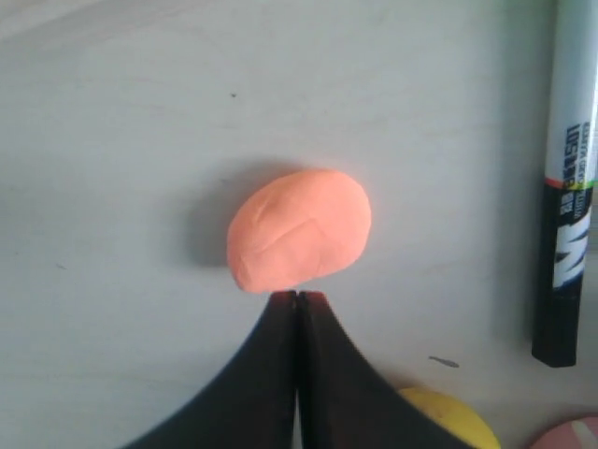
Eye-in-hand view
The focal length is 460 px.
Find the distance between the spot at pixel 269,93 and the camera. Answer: 161 millimetres
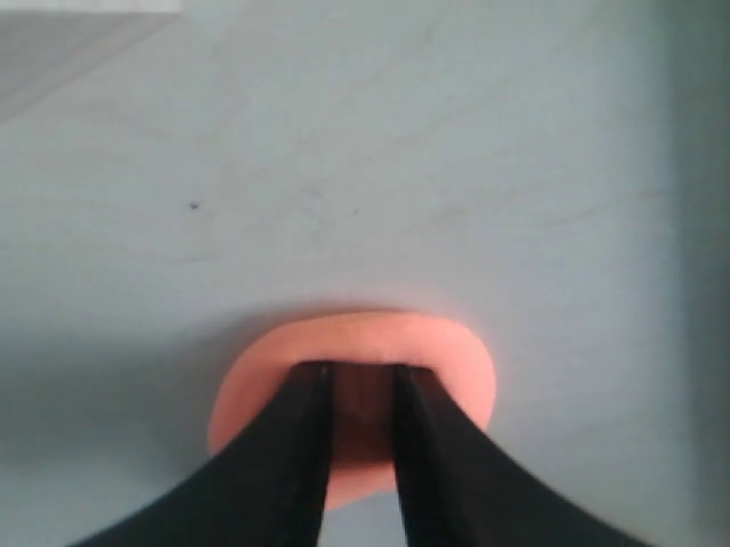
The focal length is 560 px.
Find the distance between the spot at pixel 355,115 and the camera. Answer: 100 millimetres
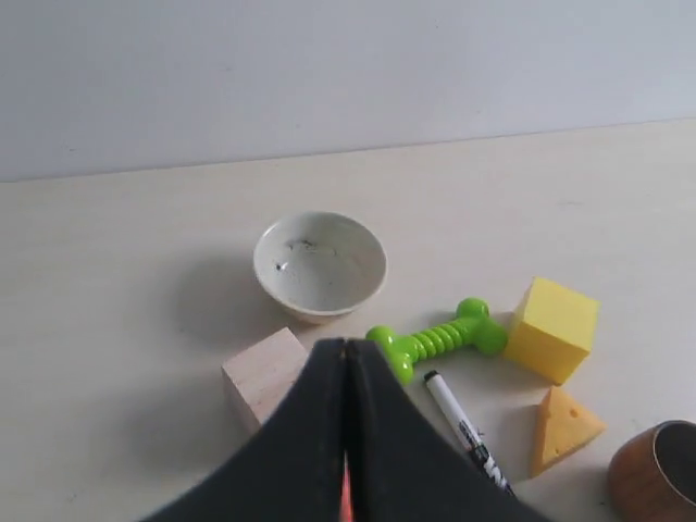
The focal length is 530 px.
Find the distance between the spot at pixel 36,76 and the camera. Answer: 521 millimetres
